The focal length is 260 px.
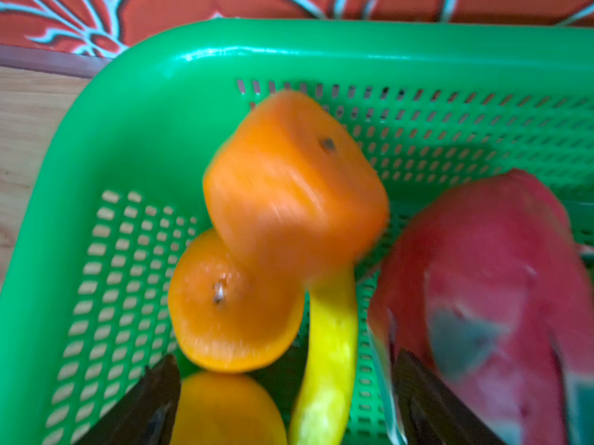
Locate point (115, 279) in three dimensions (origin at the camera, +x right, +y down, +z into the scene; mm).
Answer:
(-88, 26, 125)

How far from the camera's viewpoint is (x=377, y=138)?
0.144m

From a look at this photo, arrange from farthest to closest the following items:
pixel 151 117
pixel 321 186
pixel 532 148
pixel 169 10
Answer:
1. pixel 169 10
2. pixel 532 148
3. pixel 151 117
4. pixel 321 186

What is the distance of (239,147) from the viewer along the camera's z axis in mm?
90

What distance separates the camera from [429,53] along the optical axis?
0.339 ft

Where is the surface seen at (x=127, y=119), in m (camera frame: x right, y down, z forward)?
(-0.074, -0.042, 0.113)

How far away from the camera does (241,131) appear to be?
0.093 meters

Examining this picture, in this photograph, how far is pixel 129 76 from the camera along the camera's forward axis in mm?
106

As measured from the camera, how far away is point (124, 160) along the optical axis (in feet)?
0.390

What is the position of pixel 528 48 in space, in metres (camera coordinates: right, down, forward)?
(0.088, -0.062, 0.102)

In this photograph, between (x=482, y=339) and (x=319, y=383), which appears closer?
(x=482, y=339)

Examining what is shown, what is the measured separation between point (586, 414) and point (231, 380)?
0.130 m

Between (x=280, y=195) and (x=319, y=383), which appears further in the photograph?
(x=319, y=383)

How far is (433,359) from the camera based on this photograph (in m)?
0.093

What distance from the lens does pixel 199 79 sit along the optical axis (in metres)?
0.115

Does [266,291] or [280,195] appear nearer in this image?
[280,195]

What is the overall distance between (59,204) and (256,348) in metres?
0.099

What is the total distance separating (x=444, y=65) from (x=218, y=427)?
16.6 cm

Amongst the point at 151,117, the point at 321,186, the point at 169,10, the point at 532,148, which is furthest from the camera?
the point at 169,10

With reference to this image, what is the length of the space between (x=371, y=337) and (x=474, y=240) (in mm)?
60

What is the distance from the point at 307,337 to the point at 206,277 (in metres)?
0.079

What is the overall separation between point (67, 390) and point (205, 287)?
6.5cm

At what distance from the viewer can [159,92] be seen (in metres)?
0.113
